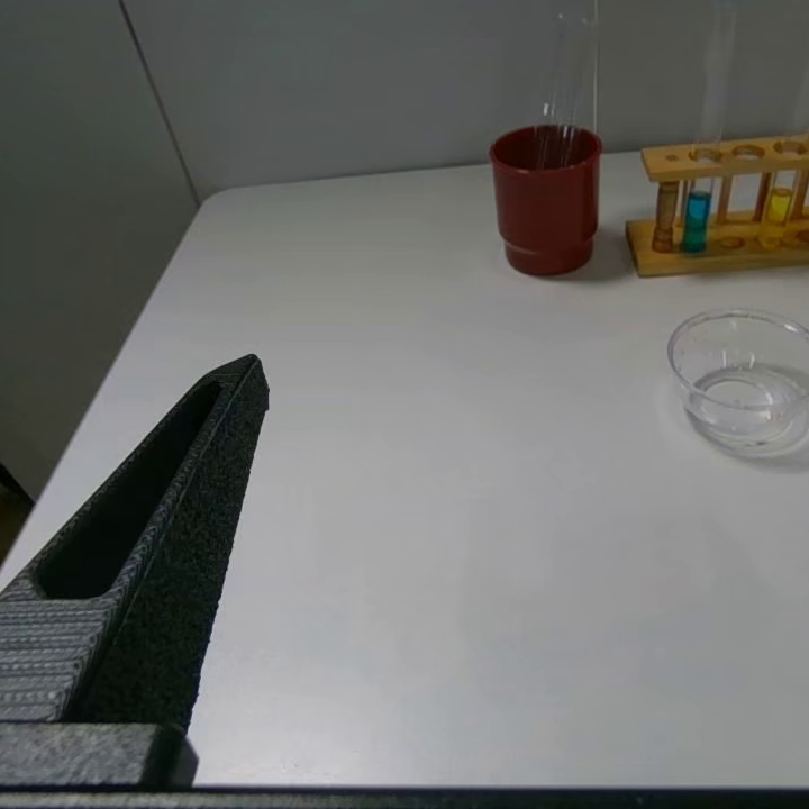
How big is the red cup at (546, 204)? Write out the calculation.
Real size ≈ 11.3 cm
Edges: (546, 126), (546, 275)
Apparent size = 275 - 126 = 149 px
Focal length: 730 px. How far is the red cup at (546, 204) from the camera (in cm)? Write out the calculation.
Distance from the camera = focal length * real size / apparent size = 730 * 11.3 / 149 = 55.4 cm
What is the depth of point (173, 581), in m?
0.086
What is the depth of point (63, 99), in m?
0.667
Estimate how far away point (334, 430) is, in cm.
44.9
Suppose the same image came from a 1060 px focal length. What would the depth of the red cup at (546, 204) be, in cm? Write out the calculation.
Distance from the camera = focal length * real size / apparent size = 1060 * 11.3 / 149 = 80.4 cm
